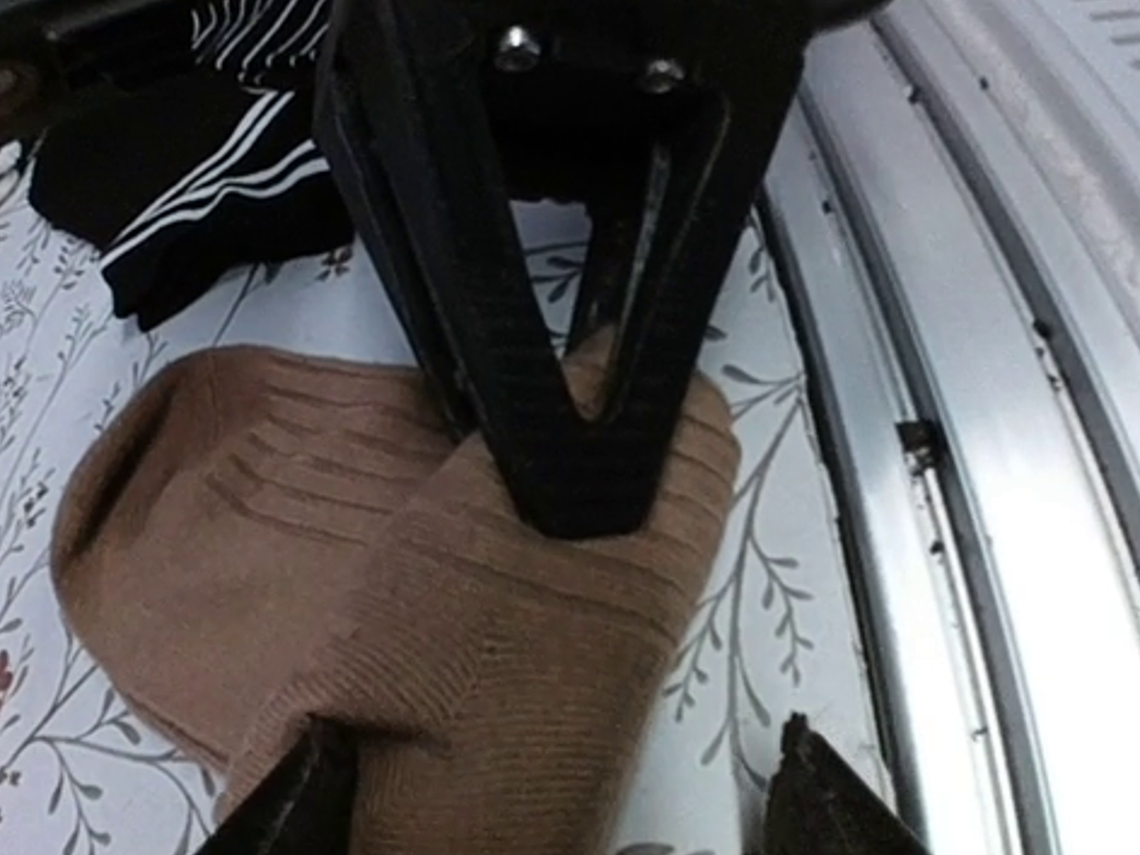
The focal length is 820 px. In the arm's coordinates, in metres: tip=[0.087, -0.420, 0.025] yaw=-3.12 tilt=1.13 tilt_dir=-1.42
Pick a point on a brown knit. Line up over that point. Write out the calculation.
Brown knit: pixel (489, 655)
Going straight down, the gripper lands at: (566, 774)
Offset right in the image ≈ -0.008 m
Offset up in the image ≈ 0.013 m
Image right, in the arm's axes = (cos(yaw), sin(yaw)) = (cos(-3.12), sin(-3.12)) = (-1.000, -0.022)
Image up, in the arm's axes = (-sin(yaw), cos(yaw)) = (0.022, -1.000)
Move = offset right * image right + offset up * image up = -0.008 * (-1.000, -0.022) + 0.013 * (0.022, -1.000) = (0.008, -0.013) m
Goal = tip + move = (0.087, -0.420) + (0.008, -0.013) = (0.095, -0.433) m
Length of the move = sqrt(0.008^2 + (-0.013)^2) = 0.015 m
Lined up before moving (within 0.02 m)? 0.015 < 0.02, so yes
